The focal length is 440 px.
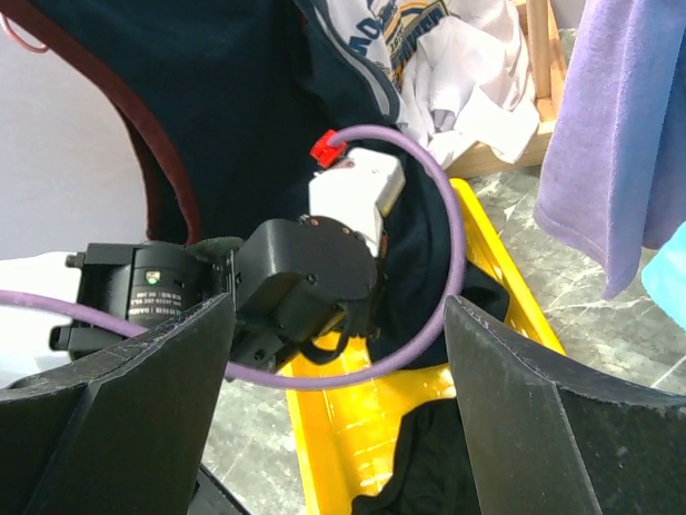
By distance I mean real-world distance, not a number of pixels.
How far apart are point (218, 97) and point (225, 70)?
25mm

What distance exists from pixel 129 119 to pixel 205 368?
0.31 m

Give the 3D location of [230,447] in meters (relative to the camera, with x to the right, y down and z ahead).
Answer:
(-0.127, 0.215, 0.497)

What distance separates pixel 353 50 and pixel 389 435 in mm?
381

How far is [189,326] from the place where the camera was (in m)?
0.11

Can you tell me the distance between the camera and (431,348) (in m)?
0.42

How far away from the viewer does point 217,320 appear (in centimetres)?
13.4

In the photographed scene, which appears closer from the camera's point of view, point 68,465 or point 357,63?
point 68,465

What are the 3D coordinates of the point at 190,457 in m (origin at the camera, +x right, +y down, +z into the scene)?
(-0.039, 0.052, 0.114)

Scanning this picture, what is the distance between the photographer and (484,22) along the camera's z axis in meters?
0.53

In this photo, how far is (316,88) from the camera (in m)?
0.44

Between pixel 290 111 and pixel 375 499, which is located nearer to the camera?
pixel 375 499

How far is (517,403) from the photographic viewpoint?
8.2 centimetres

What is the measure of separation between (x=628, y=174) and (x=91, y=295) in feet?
0.90

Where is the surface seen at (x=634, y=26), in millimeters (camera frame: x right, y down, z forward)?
(103, -82, 149)

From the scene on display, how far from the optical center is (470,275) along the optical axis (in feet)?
1.34

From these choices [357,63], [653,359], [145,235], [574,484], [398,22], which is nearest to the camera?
[574,484]

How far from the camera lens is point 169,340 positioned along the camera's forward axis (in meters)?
0.10

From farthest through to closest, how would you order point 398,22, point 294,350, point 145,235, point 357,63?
1. point 145,235
2. point 398,22
3. point 357,63
4. point 294,350

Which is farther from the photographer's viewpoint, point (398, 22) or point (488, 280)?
point (398, 22)

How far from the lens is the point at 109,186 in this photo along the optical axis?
0.68 metres

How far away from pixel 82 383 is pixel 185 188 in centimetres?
35.9

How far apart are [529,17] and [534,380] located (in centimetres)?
48.5
